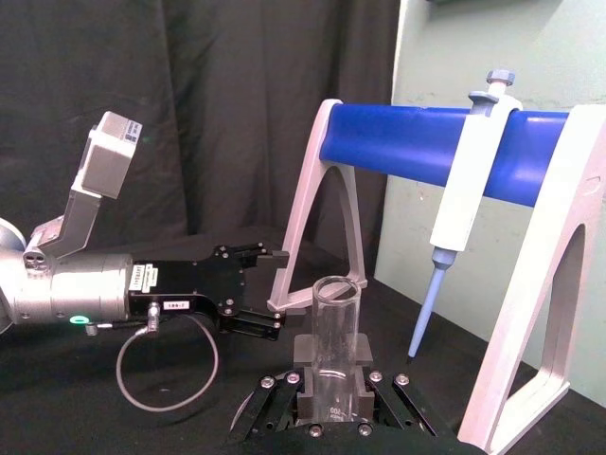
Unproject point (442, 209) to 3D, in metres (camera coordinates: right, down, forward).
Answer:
(0.110, -0.015, 0.292)

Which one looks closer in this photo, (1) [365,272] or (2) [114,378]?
(2) [114,378]

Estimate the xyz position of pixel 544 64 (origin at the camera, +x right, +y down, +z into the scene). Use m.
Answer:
(0.405, -0.272, 0.615)

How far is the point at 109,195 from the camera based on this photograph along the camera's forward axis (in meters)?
0.244

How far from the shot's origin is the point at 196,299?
327mm

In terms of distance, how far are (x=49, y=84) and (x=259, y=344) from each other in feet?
1.729

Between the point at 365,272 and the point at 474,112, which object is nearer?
the point at 474,112

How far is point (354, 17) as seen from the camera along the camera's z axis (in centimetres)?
79.2

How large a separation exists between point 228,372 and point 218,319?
0.105m

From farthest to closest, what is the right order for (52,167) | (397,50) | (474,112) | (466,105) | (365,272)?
(365,272) → (397,50) → (466,105) → (52,167) → (474,112)

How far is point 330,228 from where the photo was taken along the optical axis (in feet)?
3.249

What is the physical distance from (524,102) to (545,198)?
50.0cm

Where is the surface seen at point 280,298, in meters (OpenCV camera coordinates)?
(-0.029, 0.095, 0.507)

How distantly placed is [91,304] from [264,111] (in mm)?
582

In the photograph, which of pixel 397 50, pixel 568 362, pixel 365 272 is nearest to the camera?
pixel 568 362

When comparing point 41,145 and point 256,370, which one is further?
point 41,145

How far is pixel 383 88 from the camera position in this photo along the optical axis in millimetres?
869

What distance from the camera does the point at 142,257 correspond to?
26.91 inches

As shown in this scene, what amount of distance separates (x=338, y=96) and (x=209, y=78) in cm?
29.2

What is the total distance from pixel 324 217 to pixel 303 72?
14.07 inches

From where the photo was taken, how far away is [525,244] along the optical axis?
262mm

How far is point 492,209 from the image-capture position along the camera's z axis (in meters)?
0.739

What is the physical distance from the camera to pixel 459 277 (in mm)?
834
